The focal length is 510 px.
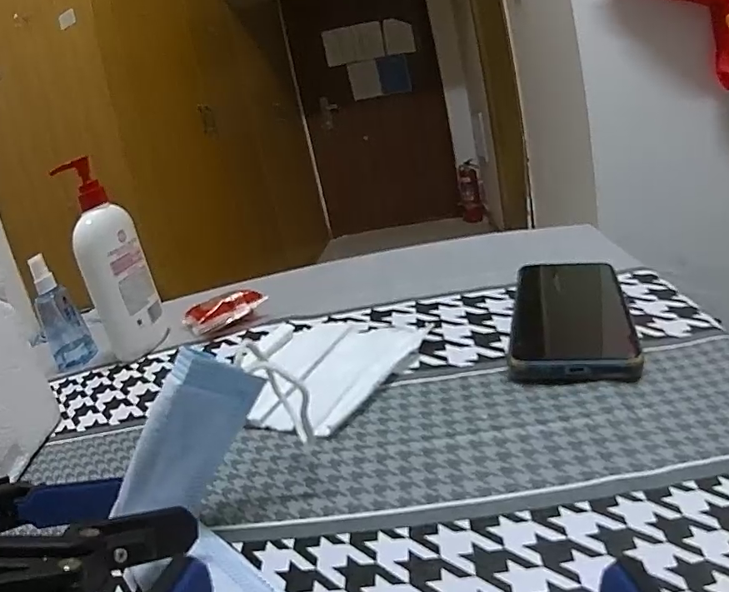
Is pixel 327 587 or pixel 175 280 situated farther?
pixel 175 280

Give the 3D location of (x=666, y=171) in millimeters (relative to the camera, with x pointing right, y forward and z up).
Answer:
(770, 1154, 372)

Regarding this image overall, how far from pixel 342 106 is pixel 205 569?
12.803ft

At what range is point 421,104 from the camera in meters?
3.64

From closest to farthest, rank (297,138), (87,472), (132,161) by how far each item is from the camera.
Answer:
1. (87,472)
2. (132,161)
3. (297,138)

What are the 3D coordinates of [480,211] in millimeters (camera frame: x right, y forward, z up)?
(826, 3656, 643)

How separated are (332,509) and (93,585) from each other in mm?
111

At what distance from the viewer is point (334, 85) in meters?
3.64

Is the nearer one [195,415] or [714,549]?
[714,549]

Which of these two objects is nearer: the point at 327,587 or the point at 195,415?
the point at 327,587

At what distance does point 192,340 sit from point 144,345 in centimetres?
4.9

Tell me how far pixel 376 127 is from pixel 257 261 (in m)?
1.84

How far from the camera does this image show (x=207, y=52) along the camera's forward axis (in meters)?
2.08

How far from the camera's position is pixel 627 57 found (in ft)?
3.50

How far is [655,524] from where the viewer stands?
15.4 centimetres

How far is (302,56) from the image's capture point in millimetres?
3572

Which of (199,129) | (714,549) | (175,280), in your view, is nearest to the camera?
(714,549)

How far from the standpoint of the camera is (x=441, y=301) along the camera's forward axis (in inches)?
15.54

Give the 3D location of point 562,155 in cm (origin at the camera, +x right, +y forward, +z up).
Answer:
(59.0, 145.9, 46.0)

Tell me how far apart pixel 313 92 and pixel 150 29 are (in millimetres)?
2196

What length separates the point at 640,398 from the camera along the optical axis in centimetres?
22.9

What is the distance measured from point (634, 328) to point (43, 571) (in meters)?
0.30

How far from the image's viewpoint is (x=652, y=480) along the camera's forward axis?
0.17m
